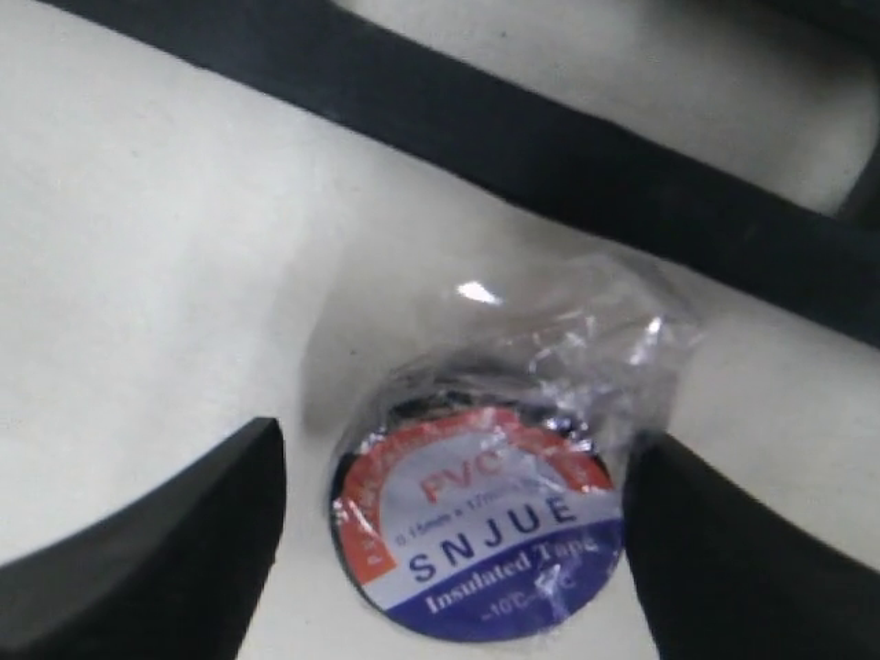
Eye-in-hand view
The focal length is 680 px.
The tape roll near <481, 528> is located 9 mm from the end effector's fingertips.
